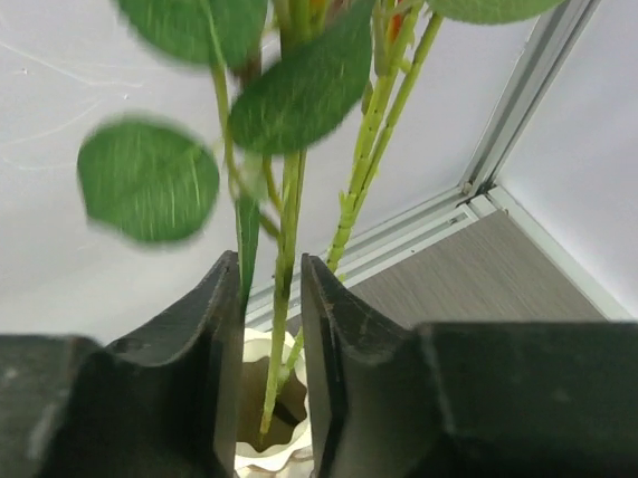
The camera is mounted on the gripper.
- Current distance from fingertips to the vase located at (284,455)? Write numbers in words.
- twelve centimetres
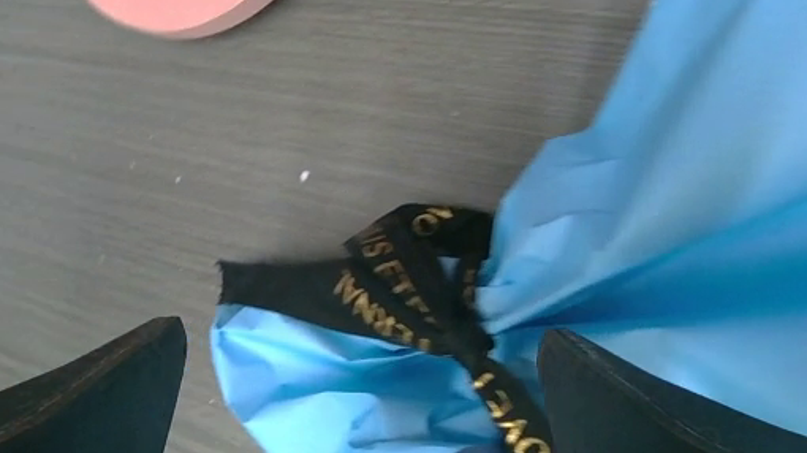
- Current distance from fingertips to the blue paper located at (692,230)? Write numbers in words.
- nine centimetres
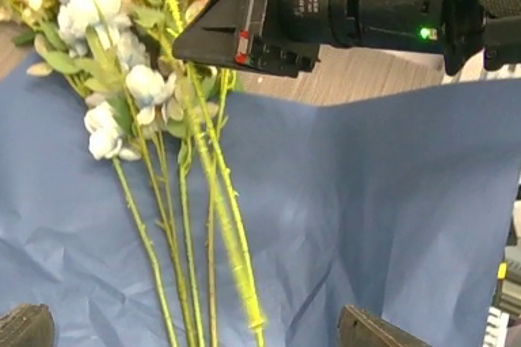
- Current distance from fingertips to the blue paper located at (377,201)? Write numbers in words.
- thirty-four centimetres
